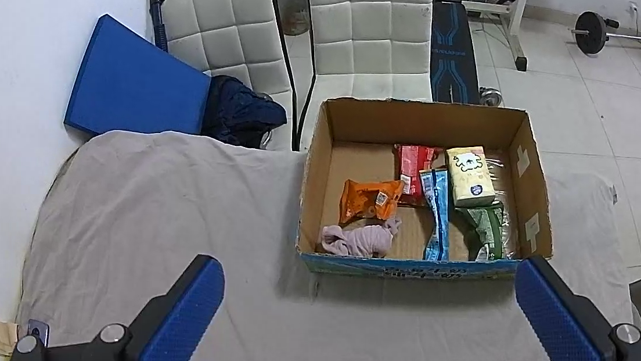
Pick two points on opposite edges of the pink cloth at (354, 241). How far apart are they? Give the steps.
Real size ~ 9.7 cm
Edges: (320, 245), (394, 237)
Apparent size = sqrt((394 - 320)**2 + (245 - 237)**2) = 74 px
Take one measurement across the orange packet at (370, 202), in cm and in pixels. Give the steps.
Real size ~ 8.3 cm
Edges: (340, 202), (398, 203)
Apparent size = sqrt((398 - 340)**2 + (203 - 202)**2) = 58 px
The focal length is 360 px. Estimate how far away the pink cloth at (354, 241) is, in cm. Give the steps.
Distance = focal length * real size / apparent size = 360 * 9.7 / 74 = 47.2 cm
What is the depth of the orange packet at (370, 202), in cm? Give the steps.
Distance = focal length * real size / apparent size = 360 * 8.3 / 58 = 51.5 cm
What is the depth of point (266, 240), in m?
0.49
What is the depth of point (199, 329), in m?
0.09
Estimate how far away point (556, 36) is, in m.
1.82
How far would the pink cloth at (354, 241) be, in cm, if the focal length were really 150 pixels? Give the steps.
Distance = focal length * real size / apparent size = 150 * 9.7 / 74 = 19.7 cm
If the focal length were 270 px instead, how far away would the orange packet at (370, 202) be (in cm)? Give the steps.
Distance = focal length * real size / apparent size = 270 * 8.3 / 58 = 38.6 cm
